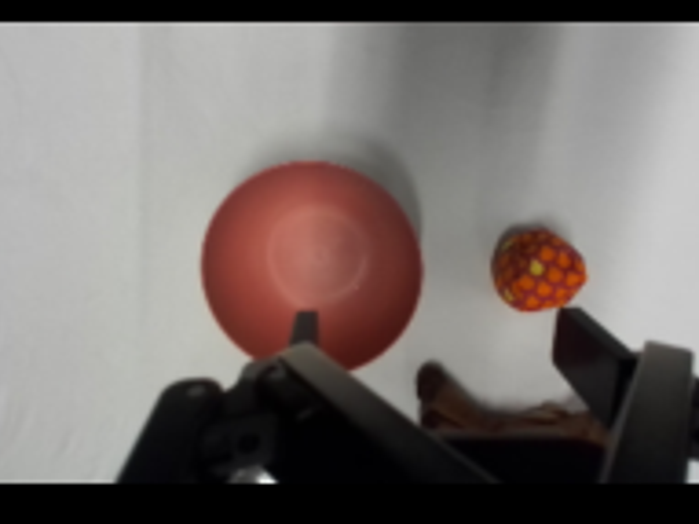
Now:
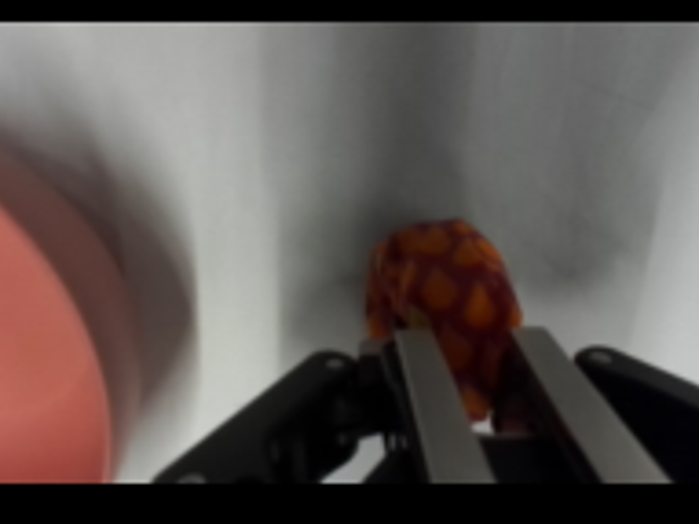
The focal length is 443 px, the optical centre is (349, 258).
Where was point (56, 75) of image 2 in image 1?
[378, 157]
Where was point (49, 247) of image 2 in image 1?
[406, 225]
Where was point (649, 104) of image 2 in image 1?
[613, 187]
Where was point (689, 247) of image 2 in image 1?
[627, 246]
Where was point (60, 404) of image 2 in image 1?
[348, 295]
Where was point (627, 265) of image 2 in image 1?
[601, 252]
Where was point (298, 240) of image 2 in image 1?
[464, 230]
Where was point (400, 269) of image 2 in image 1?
[514, 243]
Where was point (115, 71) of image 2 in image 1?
[402, 158]
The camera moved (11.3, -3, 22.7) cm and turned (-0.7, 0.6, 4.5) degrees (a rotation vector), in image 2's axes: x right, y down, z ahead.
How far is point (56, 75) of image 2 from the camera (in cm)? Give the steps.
Same point in image 1: (378, 157)
Lens distortion: small
With the camera's turn undone = (378, 157) rotated by (0.7, -0.6, -4.5) degrees = (365, 150)
Shift in x = 365 - 56 = 309 px
Pixels from centre = 365 - 349 = 16 px
Depth = (focal length * move right - pixels from centre * move ahead) / shift = (443 * 11.3 - 16 * 22.7) / 309 = (5005.9 - 363.2) / 309 = 4642.7 / 309 = 15.0 cm
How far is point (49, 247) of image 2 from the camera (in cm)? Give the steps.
Same point in image 1: (406, 225)
Lens distortion: small
With the camera's turn undone = (406, 225) rotated by (0.7, -0.6, -4.5) degrees = (398, 215)
Shift in x = 398 - 49 = 349 px
Pixels from centre = 398 - 349 = 49 px
Depth = (focal length * move right - pixels from centre * move ahead) / shift = (443 * 11.3 - 49 * 22.7) / 349 = (5005.9 - 1112.3) / 349 = 3893.6 / 349 = 11.2 cm
